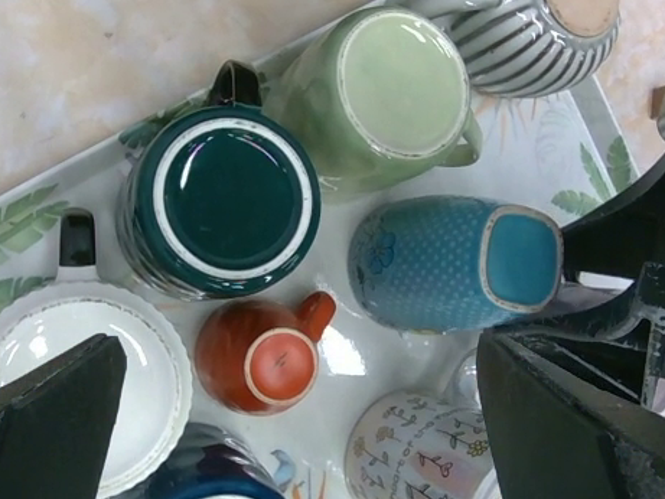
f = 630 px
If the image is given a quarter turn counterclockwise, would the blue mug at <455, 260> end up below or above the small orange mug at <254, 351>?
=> Above.
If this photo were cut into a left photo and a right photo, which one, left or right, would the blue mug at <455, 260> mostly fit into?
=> Right.
